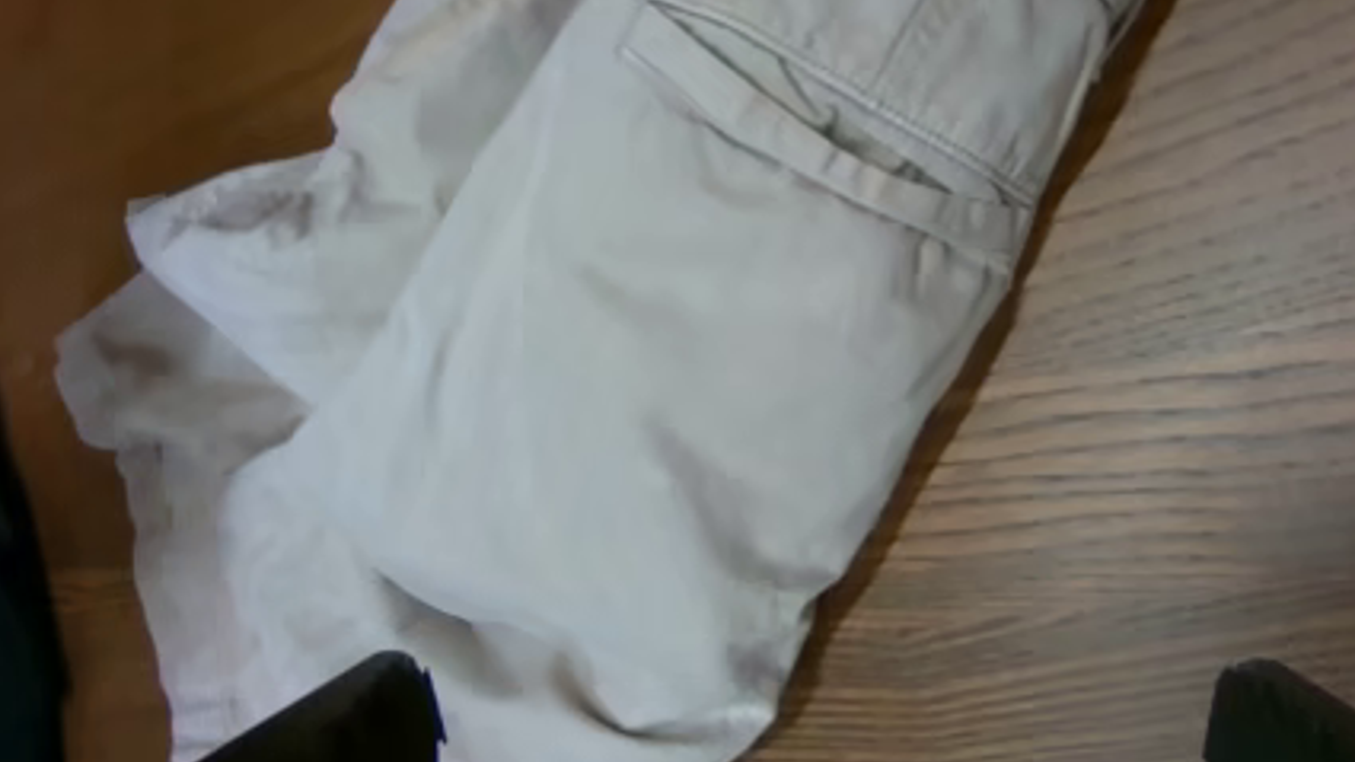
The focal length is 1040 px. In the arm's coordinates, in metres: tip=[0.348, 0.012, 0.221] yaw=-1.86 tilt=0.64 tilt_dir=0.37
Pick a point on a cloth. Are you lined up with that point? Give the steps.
Cloth: pixel (514, 368)
Where the gripper would land if lowered straight down: (1150, 502)
Gap right in the picture ≈ -0.171 m
Gap up in the picture ≈ 0.039 m
Picture right, in the arm's axes = (cos(yaw), sin(yaw)) = (cos(-1.86), sin(-1.86)) = (-0.285, -0.958)
Picture up, in the arm's axes = (-sin(yaw), cos(yaw)) = (0.958, -0.285)
Move = gap right * picture right + gap up * picture up = -0.171 * (-0.285, -0.958) + 0.039 * (0.958, -0.285) = (0.086, 0.153) m
Target = tip + move = (0.348, 0.012) + (0.086, 0.153) = (0.434, 0.165) m
Distance to move = sqrt(0.086^2 + 0.153^2) = 0.176 m
Lined up (within 0.02 m)? 0.176 >= 0.02, so no
